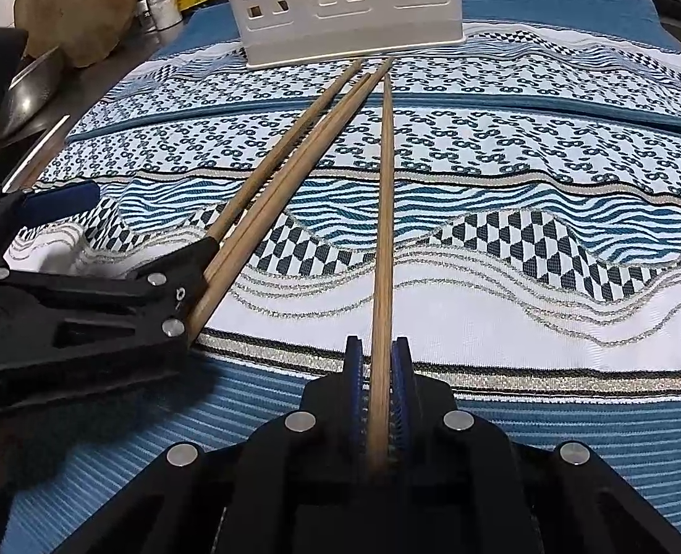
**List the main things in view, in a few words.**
Wooden chopsticks, two black grippers, patterned cloth, pale plastic basket, metal bowl

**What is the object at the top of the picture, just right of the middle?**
It is a pale plastic basket or bin with openings in its side.

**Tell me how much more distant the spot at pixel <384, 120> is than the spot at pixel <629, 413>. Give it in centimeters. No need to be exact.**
11 cm.

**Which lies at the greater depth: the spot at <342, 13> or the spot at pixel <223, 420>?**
The spot at <342, 13>.

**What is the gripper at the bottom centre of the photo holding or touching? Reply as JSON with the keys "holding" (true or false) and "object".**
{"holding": true, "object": "wooden chopstick"}

